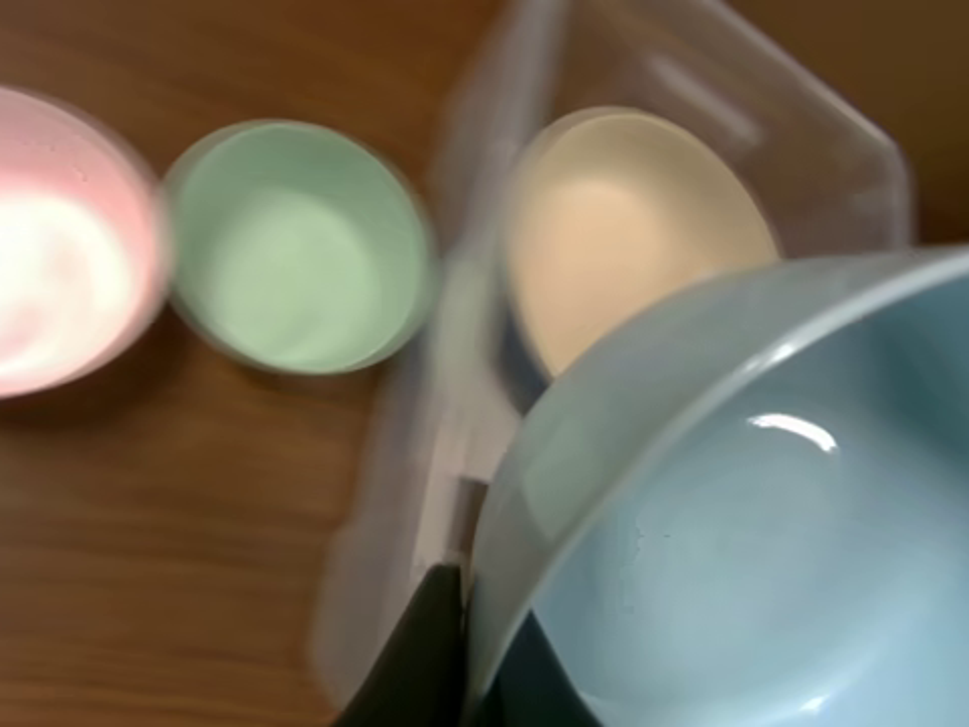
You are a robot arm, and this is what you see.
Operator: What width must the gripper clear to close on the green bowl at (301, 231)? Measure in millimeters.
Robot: Approx. 120 mm
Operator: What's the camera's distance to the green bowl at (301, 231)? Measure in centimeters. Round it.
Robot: Approx. 34 cm
